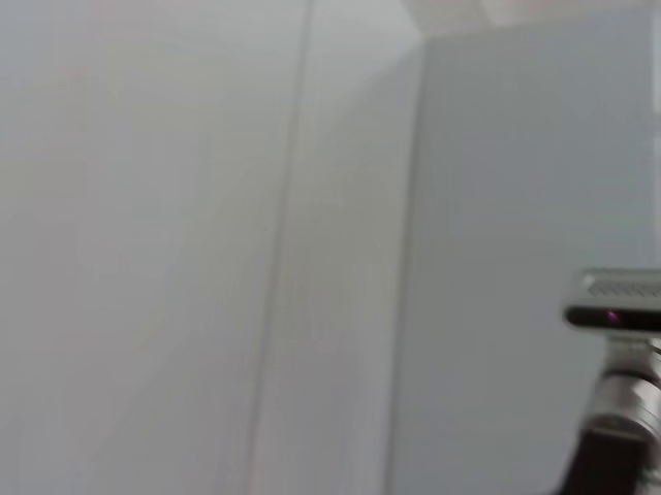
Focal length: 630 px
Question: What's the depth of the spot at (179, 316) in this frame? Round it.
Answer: 59 centimeters.

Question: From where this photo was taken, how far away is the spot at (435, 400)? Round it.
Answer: 102 centimeters.

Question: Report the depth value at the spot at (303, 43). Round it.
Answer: 80 centimeters.

